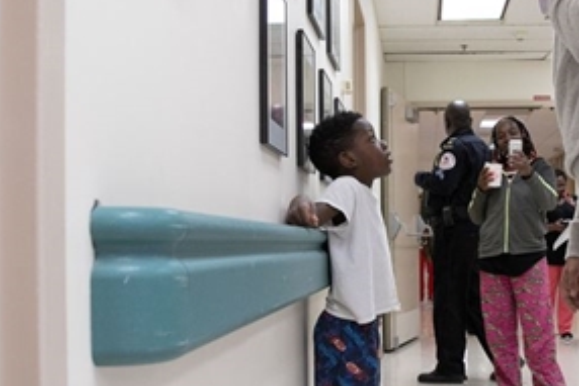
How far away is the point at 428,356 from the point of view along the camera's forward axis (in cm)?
507

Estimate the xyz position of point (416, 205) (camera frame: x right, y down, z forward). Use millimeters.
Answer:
(1045, 102, 5908)

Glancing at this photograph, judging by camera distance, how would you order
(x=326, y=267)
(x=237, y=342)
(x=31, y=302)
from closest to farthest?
(x=31, y=302)
(x=237, y=342)
(x=326, y=267)

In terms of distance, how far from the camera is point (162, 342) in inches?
26.0

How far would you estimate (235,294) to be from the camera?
87 cm

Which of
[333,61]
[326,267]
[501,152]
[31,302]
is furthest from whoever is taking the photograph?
[501,152]

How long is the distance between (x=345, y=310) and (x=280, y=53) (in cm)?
59

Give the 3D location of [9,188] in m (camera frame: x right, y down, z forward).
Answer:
(-0.21, 0.00, 0.59)

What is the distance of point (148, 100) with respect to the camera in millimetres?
828

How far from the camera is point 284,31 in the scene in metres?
1.69

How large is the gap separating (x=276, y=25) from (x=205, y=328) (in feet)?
3.21

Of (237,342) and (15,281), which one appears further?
(237,342)

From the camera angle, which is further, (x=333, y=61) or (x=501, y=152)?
(x=501, y=152)

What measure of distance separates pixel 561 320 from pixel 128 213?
20.0 ft

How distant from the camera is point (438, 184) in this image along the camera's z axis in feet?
12.7

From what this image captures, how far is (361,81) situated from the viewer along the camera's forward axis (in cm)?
447

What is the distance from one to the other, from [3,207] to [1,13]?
147 millimetres

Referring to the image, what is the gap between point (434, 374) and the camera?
159 inches

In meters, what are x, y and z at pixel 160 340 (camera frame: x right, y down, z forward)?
(-0.11, 0.13, 0.66)

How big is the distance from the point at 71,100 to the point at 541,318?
9.18 ft

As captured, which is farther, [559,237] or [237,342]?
[559,237]

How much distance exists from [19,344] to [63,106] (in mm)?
187

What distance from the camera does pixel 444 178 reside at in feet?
12.6
